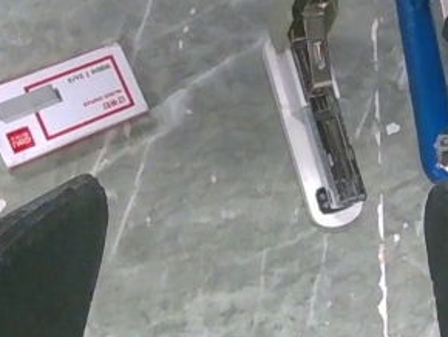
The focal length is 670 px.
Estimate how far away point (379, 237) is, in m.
0.362
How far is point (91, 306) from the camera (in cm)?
31.1
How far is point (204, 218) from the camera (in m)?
0.334
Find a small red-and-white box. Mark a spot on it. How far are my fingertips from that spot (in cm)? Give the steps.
Where the fingertips would meet: pixel (262, 192), depth ≈ 14.9 cm
Small red-and-white box: pixel (76, 98), depth ≈ 31.0 cm
Forward = object depth - fingertip depth = 31.0 - 14.9 = 16.1 cm
Right of the fingertips ≈ -9.3 cm
Down from the fingertips ≈ -2.5 cm
Distance = √(forward² + right² + down²) = √(16.1² + (-9.3)² + (-2.5)²) = 18.8 cm
